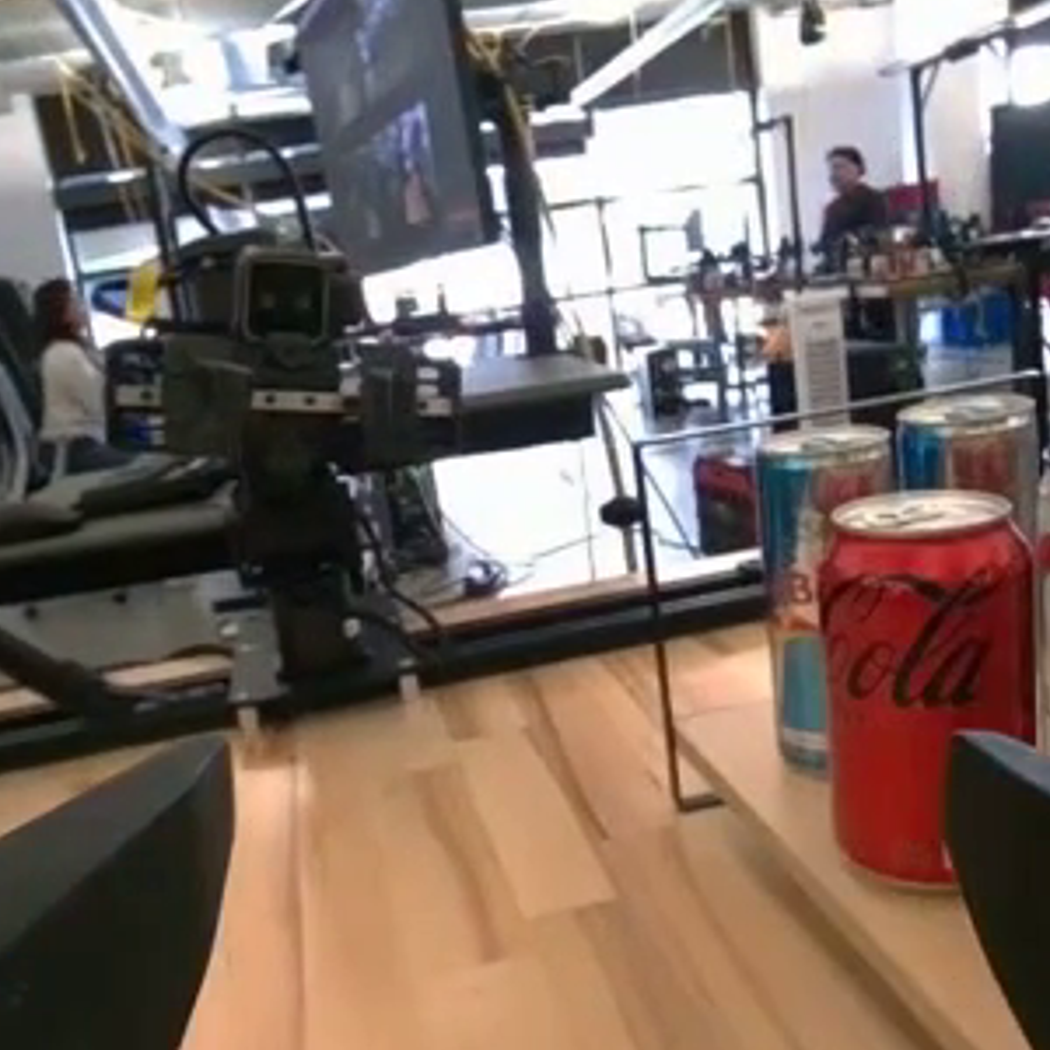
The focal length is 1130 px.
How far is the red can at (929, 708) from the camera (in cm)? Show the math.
Real size ≈ 12.7 cm
Endpoints: (922, 491), (935, 883)
Size in pixels = √((935 − 922)² + (883 − 491)²) = 392 px
Depth = focal length × real size / size in pixels = 1130 × 12.7 / 392 = 36.6 cm
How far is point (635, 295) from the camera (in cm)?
482.3
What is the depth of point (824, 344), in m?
4.010
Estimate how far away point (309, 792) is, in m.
0.634
